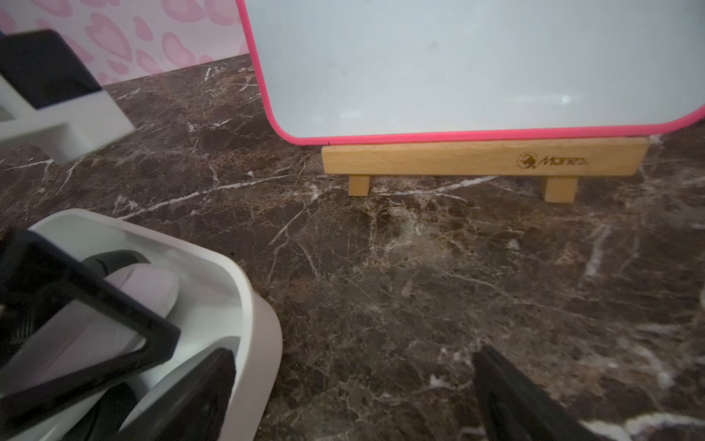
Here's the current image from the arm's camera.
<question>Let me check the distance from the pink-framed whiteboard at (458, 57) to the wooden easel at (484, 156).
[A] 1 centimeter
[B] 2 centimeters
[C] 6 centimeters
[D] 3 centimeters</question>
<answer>[C]</answer>
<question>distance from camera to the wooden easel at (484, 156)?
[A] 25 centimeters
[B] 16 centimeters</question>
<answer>[B]</answer>
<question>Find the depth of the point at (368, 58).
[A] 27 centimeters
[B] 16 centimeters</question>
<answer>[B]</answer>
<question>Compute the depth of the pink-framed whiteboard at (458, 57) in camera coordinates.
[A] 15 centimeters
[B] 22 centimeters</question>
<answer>[A]</answer>
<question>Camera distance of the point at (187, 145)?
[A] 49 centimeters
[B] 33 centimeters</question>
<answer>[B]</answer>
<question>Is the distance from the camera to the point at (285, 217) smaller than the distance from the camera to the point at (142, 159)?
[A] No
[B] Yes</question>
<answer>[B]</answer>
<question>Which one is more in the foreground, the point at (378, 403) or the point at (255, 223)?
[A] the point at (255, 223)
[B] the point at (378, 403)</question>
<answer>[B]</answer>
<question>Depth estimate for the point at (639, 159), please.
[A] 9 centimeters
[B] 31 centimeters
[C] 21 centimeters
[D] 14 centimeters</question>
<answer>[D]</answer>
